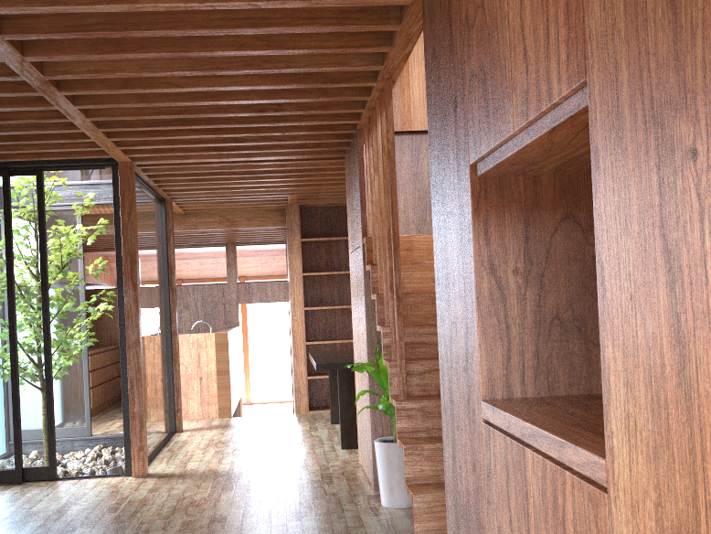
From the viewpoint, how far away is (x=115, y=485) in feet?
18.2

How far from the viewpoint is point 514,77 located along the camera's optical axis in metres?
1.79

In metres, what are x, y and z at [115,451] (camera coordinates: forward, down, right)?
(7.48, 1.73, -2.25)

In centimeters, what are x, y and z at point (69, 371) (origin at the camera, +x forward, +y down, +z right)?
(782, 102, -279)

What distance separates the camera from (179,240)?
34.6ft

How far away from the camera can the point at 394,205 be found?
403cm

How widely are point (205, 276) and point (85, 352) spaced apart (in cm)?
361

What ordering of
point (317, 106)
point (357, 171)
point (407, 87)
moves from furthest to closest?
point (407, 87) → point (357, 171) → point (317, 106)

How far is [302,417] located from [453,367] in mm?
6206

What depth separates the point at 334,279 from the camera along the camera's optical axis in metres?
9.30

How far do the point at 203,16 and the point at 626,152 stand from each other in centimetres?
236

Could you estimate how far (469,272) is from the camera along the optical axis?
228 centimetres

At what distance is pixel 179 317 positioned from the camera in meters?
11.2

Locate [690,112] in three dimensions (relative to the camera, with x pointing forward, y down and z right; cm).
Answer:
(105, -20, 43)

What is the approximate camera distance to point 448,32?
2430 millimetres

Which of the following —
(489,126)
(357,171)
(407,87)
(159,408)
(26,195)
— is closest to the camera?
(489,126)

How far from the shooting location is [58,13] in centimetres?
316

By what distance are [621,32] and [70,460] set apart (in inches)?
277

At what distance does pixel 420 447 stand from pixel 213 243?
801cm

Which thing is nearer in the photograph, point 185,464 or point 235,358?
point 185,464

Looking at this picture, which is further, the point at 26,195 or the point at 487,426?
the point at 26,195

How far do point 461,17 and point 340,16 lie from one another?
1.11 m

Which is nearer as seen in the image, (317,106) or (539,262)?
(539,262)
